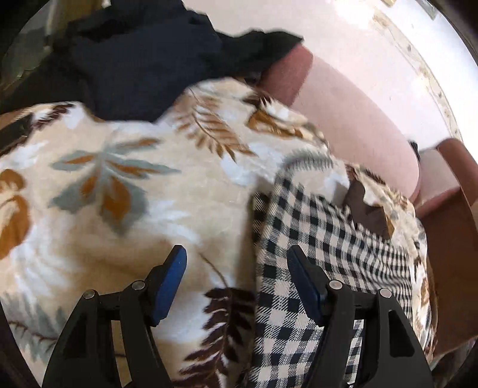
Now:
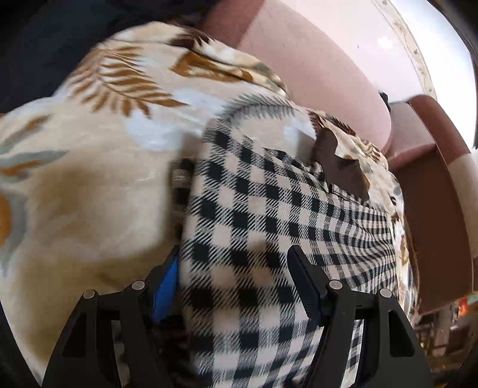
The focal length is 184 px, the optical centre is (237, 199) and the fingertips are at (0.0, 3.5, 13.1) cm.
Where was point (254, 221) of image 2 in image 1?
[302, 237]
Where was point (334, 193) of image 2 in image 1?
[359, 231]
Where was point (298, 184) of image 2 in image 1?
[331, 219]
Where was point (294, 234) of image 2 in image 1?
[326, 251]
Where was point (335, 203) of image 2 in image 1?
[358, 237]
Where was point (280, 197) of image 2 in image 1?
[319, 225]
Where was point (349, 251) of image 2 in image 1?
[366, 274]
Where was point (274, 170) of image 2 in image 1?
[316, 207]
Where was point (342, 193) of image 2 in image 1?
[365, 231]
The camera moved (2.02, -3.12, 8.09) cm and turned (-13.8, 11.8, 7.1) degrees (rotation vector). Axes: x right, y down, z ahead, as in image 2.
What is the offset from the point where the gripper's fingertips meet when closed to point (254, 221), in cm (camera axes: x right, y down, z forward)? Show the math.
Same point in image 1: (302, 237)
Lens distortion: too large to triangulate
Depth ≈ 13.3 cm
Right of the camera = (x − centre x) × depth ÷ focal length = (254 − 237) × 13.3 ÷ 184 = 1.2 cm
Down from the camera = (y − centre y) × depth ÷ focal length = (221 − 199) × 13.3 ÷ 184 = 1.6 cm
From the fingertips = (right, down, depth) − fingertips = (1.2, 1.6, 13.3) − (0.0, 3.5, 13.1) = (1.2, -1.9, 0.2) cm
Between the fingers? maybe
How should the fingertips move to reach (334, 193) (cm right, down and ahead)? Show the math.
Same point in image 1: (359, 231)
Lens distortion: too large to triangulate
Depth ≈ 23.6 cm
Right of the camera ≈ 13.7 cm
Down from the camera ≈ -0.9 cm
From the fingertips = (right, down, depth) − fingertips = (13.7, -0.9, 23.6) − (0.0, 3.5, 13.1) = (13.7, -4.4, 10.5) cm
Between the fingers? no
